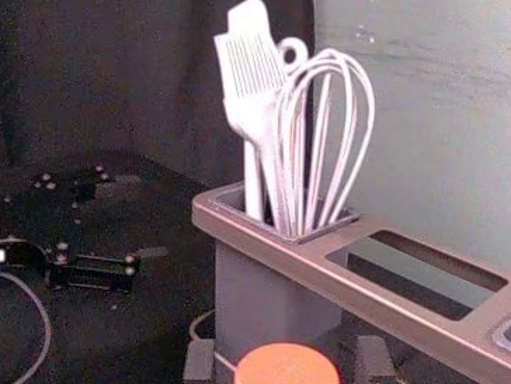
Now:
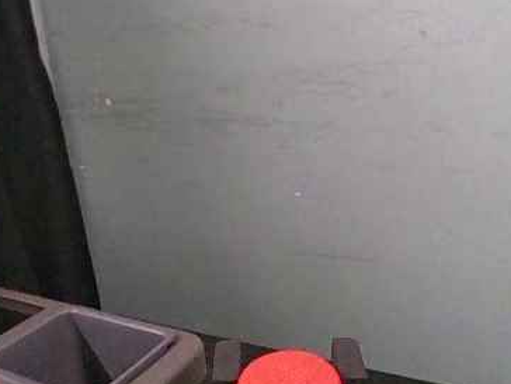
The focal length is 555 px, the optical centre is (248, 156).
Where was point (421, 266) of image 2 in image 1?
out of view
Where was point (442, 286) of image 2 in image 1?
out of view
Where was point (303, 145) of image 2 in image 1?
out of view
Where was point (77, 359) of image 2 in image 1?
out of view
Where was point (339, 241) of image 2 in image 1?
out of view
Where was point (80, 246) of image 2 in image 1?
hidden
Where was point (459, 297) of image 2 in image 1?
out of view
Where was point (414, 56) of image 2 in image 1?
out of view
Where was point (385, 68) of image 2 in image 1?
out of view
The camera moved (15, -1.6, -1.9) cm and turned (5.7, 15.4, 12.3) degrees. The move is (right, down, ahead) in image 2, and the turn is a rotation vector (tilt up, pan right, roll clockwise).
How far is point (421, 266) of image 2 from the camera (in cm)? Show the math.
Same point in image 1: out of view, so can't triangulate
Estimated depth ≈ 72.4 cm
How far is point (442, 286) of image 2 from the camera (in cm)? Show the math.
Same point in image 1: out of view, so can't triangulate
Estimated depth ≈ 71.9 cm
